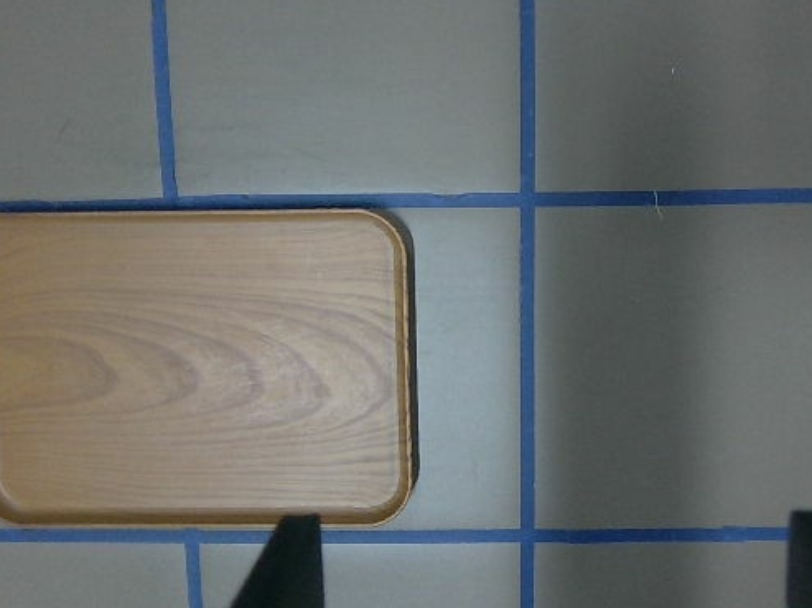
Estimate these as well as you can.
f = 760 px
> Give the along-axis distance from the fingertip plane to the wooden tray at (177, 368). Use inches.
about 14.5 in
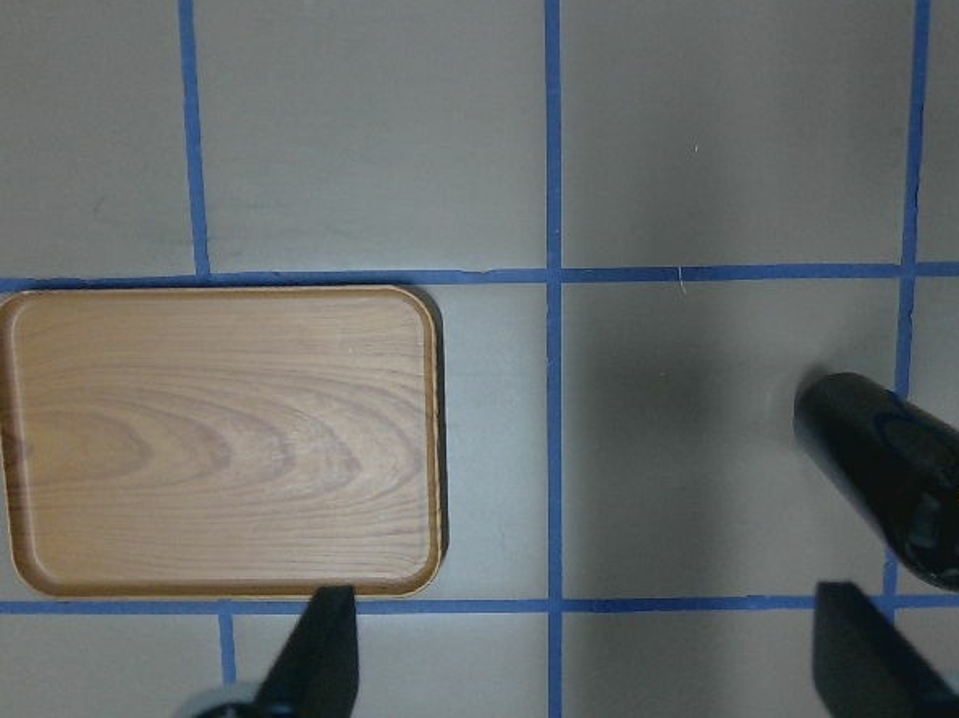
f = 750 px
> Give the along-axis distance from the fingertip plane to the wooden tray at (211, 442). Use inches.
about 14.5 in
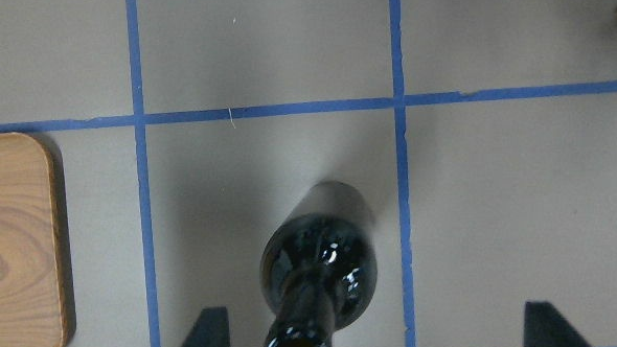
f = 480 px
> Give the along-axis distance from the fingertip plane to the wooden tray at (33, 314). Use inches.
about 11.7 in
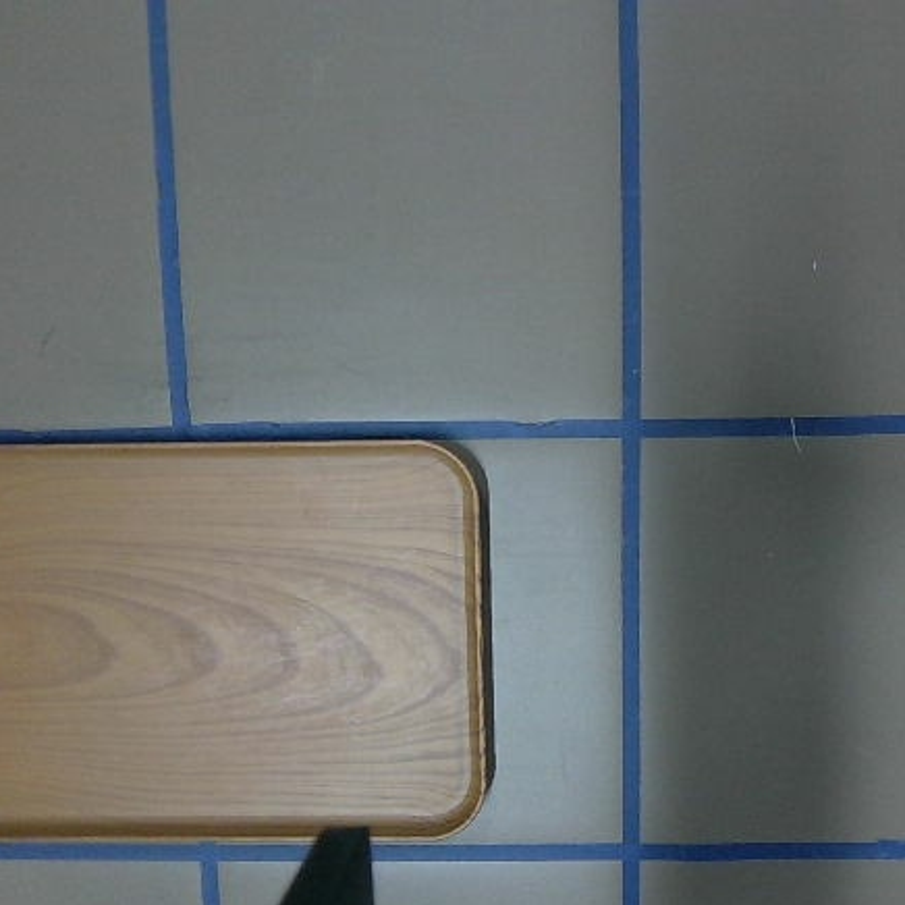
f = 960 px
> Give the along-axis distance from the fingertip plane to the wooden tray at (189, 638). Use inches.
about 14.6 in
